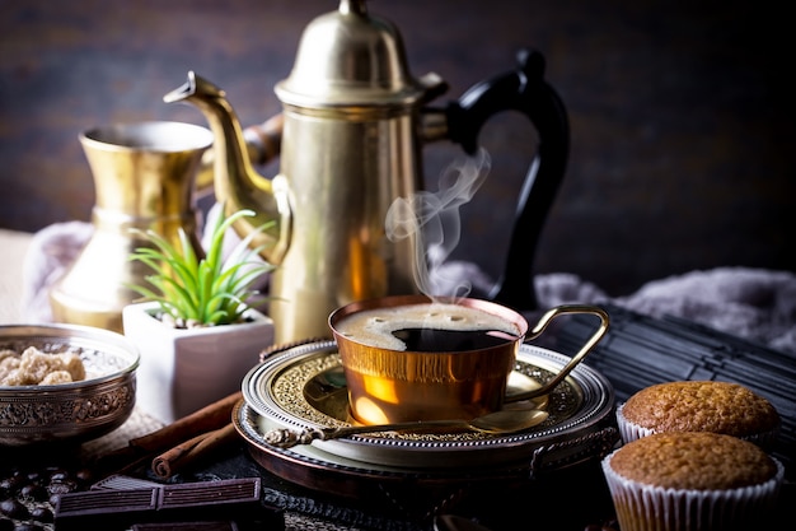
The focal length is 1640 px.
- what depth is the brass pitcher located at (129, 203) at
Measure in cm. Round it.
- approximately 86 centimeters
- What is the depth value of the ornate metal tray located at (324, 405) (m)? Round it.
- approximately 0.75 meters
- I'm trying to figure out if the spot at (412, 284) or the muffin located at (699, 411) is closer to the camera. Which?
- the muffin located at (699, 411)
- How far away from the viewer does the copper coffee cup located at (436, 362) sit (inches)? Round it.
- approximately 28 inches
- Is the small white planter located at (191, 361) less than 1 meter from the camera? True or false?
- true
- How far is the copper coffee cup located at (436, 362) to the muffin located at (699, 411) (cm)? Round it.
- approximately 12 centimeters
